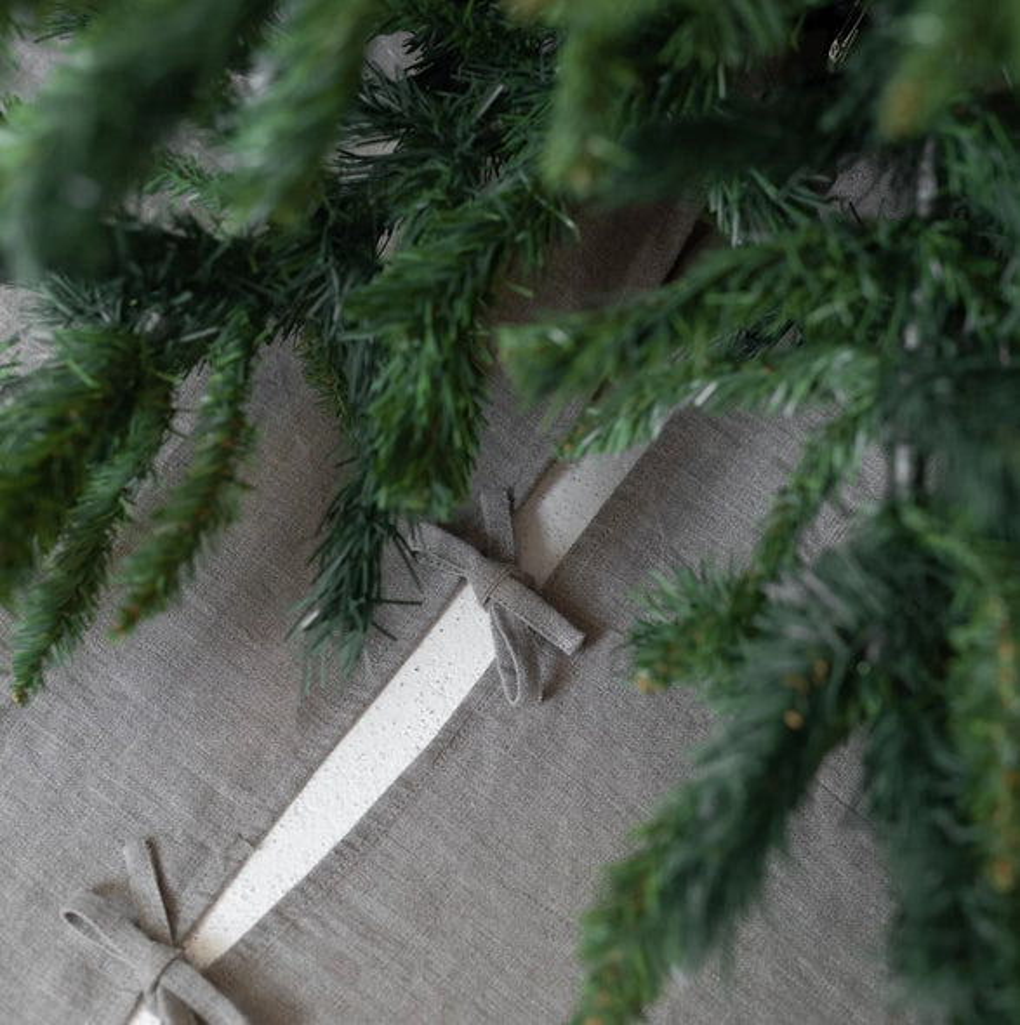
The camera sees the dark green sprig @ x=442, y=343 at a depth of 27.3 inches.
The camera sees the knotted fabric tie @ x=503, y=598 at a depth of 37.2 inches.
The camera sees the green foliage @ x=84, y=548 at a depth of 30.9 inches.
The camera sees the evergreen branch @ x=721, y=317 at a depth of 26.1 inches.
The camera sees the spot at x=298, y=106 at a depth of 23.1 inches.
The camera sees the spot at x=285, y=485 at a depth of 38.1 inches.
